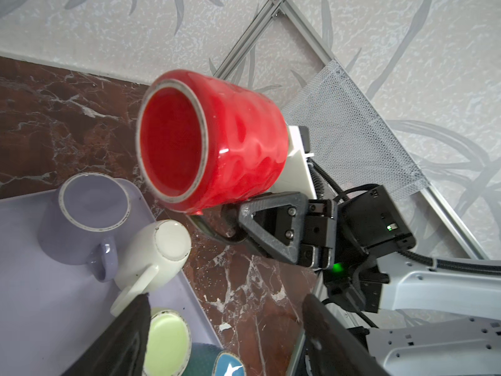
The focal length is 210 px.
Q1. If this picture were rotated 90 degrees counterclockwise, which of the lavender mug at (x=87, y=212) or the red mug at (x=212, y=135) would be further left?
A1. The red mug

Q2. In a depth map from this camera where larger values mean farther, would the red mug at (x=212, y=135) have a smaller value than the lavender mug at (x=87, y=212)?
A2. Yes

Q3. If you removed whichever of the lavender mug at (x=87, y=212) or the red mug at (x=212, y=135) is further left in the image, which would remain?
A3. The red mug

Q4. If the aim is to nudge the lavender mug at (x=87, y=212) so it ends up nearer the red mug at (x=212, y=135), should the gripper contact the lavender mug at (x=87, y=212) on its right or left side from the camera's perspective?
A4. Left

Q5. Under the convention that brightness falls off with distance from the lens in a depth image, which object shows up more brightly, the red mug at (x=212, y=135) or the lavender mug at (x=87, y=212)?
A5. The red mug

